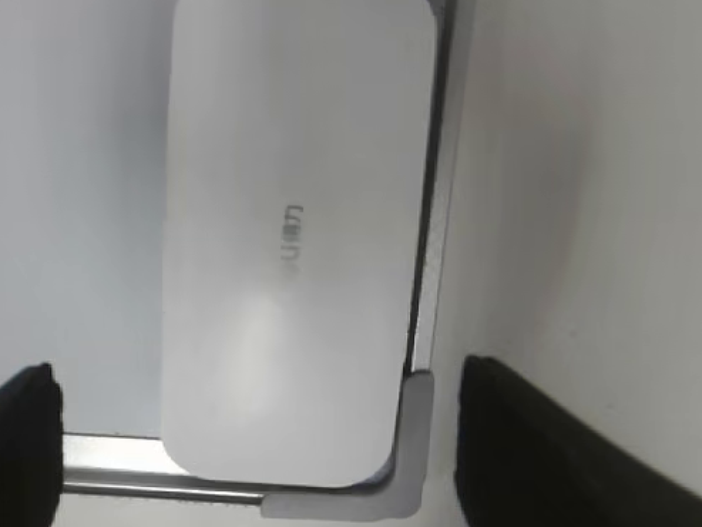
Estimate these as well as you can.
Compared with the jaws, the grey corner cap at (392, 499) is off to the right.
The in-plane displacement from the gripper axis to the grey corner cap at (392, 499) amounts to 43 millimeters right and 84 millimeters down.
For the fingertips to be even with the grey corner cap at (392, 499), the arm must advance 67 millimeters.
